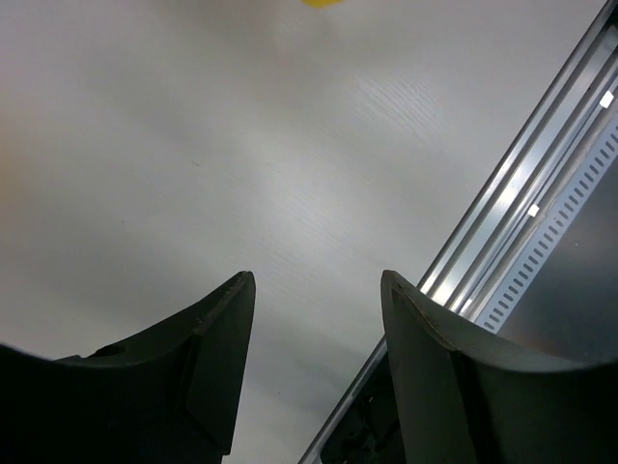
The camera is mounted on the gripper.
For this image, determine the depth of point (206, 14). Answer in mm. No need to be exact.
327 millimeters

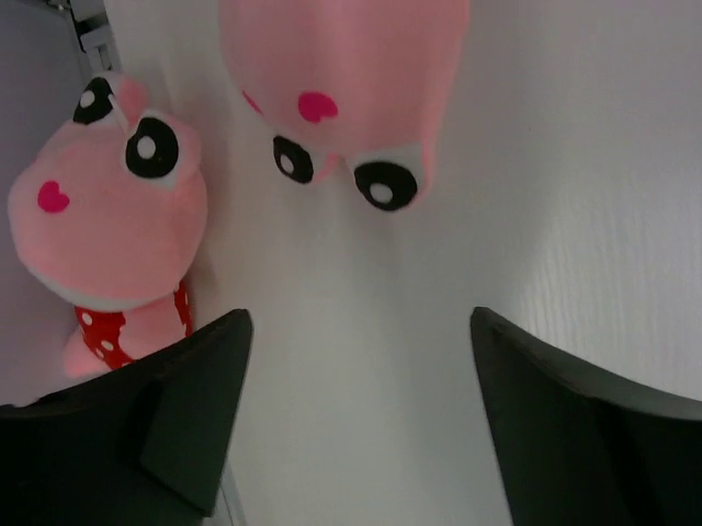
For this image, determine the depth of point (493, 335). Answer in mm. No need to be exact.
124 millimeters

